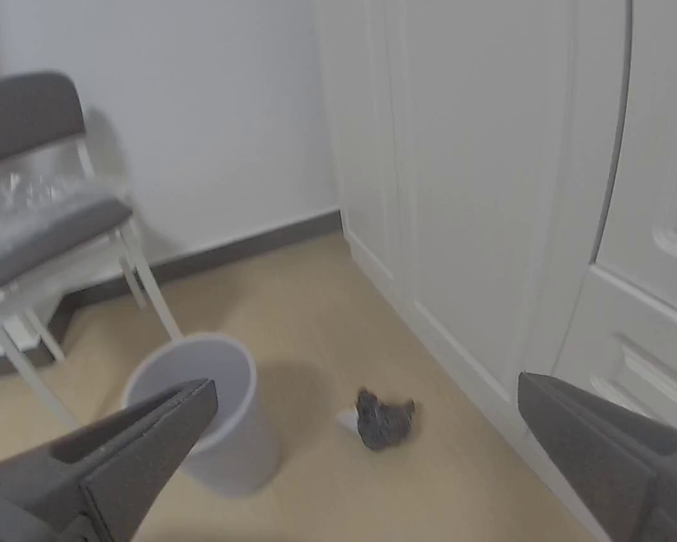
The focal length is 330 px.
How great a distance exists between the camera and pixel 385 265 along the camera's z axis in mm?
821

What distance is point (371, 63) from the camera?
0.53m

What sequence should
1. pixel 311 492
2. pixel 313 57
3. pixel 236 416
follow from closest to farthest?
pixel 236 416 < pixel 311 492 < pixel 313 57

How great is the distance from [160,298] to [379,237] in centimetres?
54.5

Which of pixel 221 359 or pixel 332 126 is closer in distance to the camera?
pixel 221 359

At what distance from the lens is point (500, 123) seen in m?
0.32

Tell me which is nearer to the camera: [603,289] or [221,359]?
[603,289]

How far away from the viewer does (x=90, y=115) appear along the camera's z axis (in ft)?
2.60

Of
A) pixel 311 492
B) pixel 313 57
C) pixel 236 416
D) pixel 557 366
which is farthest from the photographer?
pixel 313 57

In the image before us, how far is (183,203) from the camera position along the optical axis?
104.5 cm

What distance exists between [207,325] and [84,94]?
80.1cm

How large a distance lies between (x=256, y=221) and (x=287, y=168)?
0.741 feet

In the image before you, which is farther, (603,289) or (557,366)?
(557,366)

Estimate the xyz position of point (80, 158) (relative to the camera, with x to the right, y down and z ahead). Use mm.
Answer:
(-743, -288, 757)

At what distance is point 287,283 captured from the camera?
1.08 metres

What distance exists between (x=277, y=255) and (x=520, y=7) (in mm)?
1106

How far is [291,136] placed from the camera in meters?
1.05

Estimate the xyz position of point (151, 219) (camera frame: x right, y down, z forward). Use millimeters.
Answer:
(-644, -160, 1031)

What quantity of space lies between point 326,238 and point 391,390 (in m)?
0.73

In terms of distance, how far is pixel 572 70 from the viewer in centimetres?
20.7

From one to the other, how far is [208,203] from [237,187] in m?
0.12

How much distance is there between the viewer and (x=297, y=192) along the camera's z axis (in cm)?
116.8

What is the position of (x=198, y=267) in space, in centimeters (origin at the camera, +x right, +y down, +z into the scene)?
(-52.2, -0.2, 117.9)
